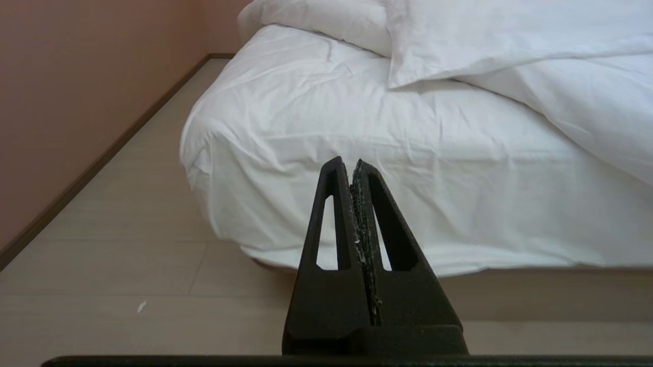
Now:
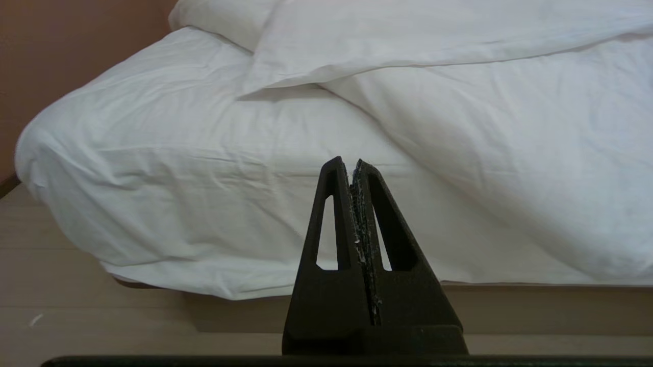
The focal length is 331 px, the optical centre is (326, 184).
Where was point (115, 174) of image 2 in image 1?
[280, 161]
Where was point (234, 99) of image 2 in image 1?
[386, 90]
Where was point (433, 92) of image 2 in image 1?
[606, 82]
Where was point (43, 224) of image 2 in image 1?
[122, 217]
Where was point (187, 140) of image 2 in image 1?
[355, 128]
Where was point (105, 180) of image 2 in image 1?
[271, 167]
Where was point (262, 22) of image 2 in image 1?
[381, 18]
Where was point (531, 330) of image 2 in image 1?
[625, 319]
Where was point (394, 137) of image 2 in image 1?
[558, 125]
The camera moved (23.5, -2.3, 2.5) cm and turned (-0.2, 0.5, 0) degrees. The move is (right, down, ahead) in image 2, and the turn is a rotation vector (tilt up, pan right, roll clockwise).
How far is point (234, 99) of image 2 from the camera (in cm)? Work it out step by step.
Match in image 1: (386, 90)
Lens distortion: small
Corrected for the turn = (386, 90) rotated by (0.2, -0.5, 0) degrees = (383, 89)
Shift in x = 383 − 234 = 149 px
Pixels from centre = 383 − 326 = 57 px
Depth = (focal length × move right − pixels from centre × move ahead) ÷ shift = (331 × 23.5 − 57 × 2.5) ÷ 149 = (7778.5 − 142.5) ÷ 149 = 7636 ÷ 149 = 51.2 cm
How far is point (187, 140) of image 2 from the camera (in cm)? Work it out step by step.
Match in image 1: (355, 128)
Lens distortion: small
Corrected for the turn = (355, 128) rotated by (0.2, -0.5, 0) degrees = (352, 127)
Shift in x = 352 − 187 = 165 px
Pixels from centre = 352 − 326 = 26 px
Depth = (focal length × move right − pixels from centre × move ahead) ÷ shift = (331 × 23.5 − 26 × 2.5) ÷ 165 = (7778.5 − 65) ÷ 165 = 7713.5 ÷ 165 = 46.7 cm
